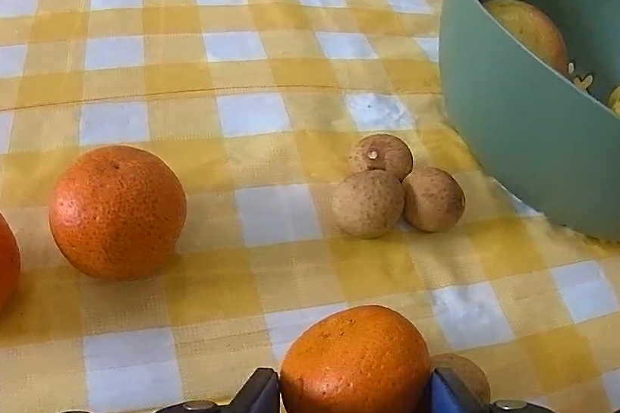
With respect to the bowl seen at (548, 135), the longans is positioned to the left in the frame.
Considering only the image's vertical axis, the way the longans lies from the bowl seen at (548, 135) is down.
